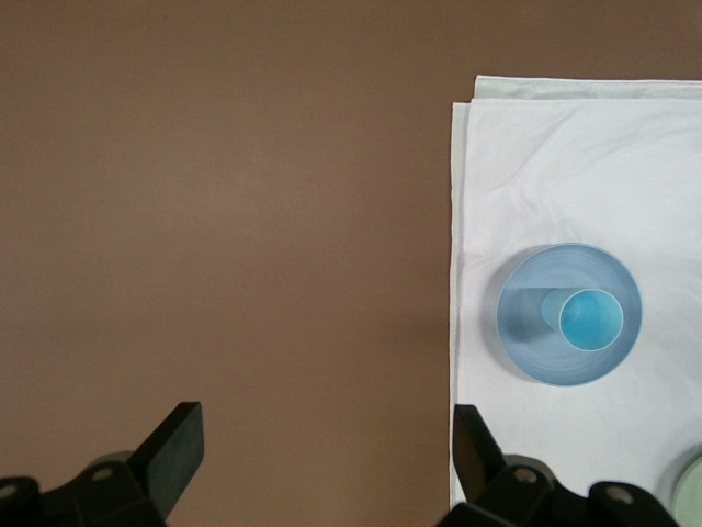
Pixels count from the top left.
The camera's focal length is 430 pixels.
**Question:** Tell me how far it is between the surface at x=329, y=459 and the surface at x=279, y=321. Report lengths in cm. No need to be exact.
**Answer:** Close to 22 cm.

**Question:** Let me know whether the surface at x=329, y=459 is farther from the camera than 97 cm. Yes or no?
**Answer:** No

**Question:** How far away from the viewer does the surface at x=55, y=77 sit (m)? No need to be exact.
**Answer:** Roughly 0.59 m from the viewpoint.

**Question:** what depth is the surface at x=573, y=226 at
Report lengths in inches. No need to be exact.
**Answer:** Estimated at 23 in.

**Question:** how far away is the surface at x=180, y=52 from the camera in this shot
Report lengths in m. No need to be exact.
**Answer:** Its depth is about 0.58 m.

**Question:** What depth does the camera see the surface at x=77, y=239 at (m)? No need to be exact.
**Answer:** That's 0.61 m.

